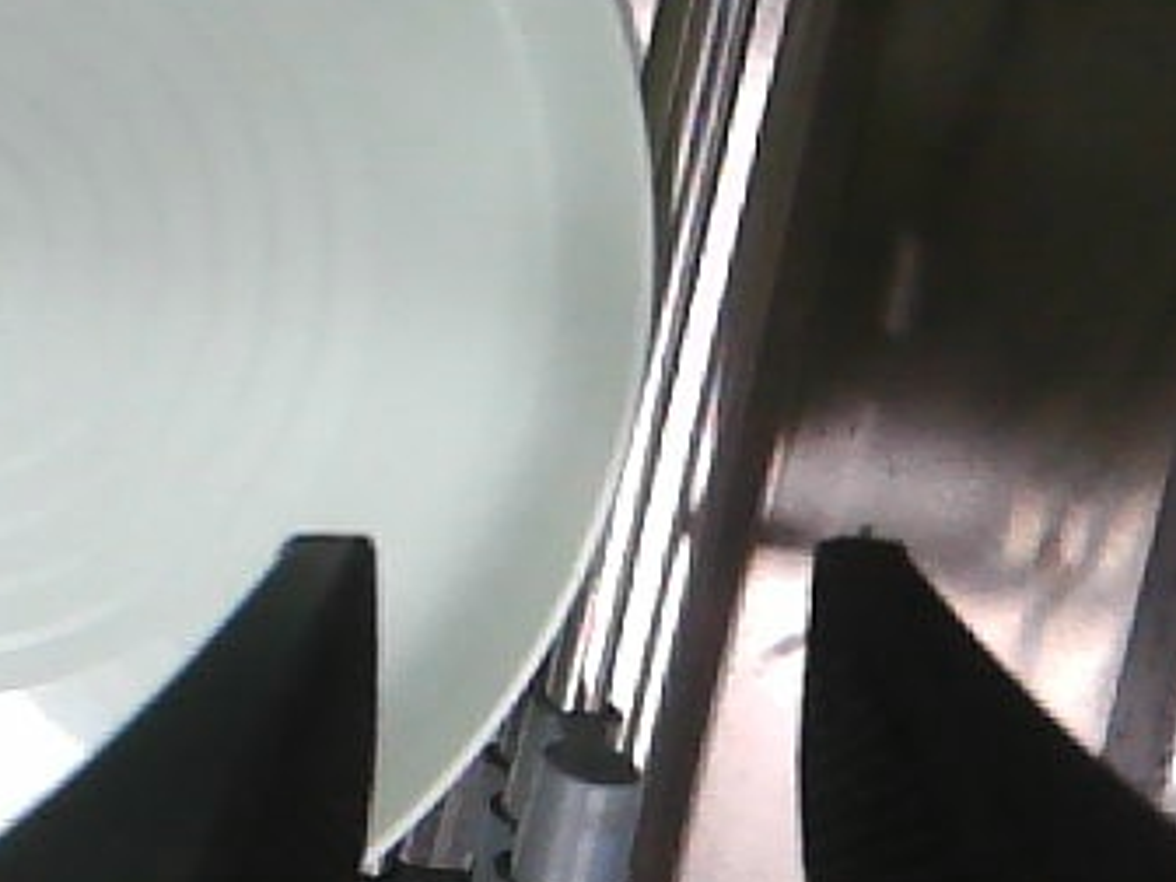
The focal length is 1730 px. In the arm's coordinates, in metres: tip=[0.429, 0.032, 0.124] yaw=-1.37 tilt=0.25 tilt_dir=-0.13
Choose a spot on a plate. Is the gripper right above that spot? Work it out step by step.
Plate: at (64, 138)
Going straight down, the gripper lands at: (530, 390)
Offset right in the picture: about -0.057 m
Offset up in the picture: about 0.027 m
Picture right, in the arm's axes = (cos(yaw), sin(yaw)) = (cos(-1.37), sin(-1.37)) = (0.199, -0.980)
Picture up, in the arm's axes = (-sin(yaw), cos(yaw)) = (0.980, 0.199)
Move = offset right * picture right + offset up * picture up = -0.057 * (0.199, -0.980) + 0.027 * (0.980, 0.199) = (0.015, 0.061) m
Goal = tip + move = (0.429, 0.032) + (0.015, 0.061) = (0.444, 0.093) m
Distance to move = sqrt(0.015^2 + 0.061^2) = 0.063 m
Lined up (within 0.02 m)? 0.063 >= 0.02, so no
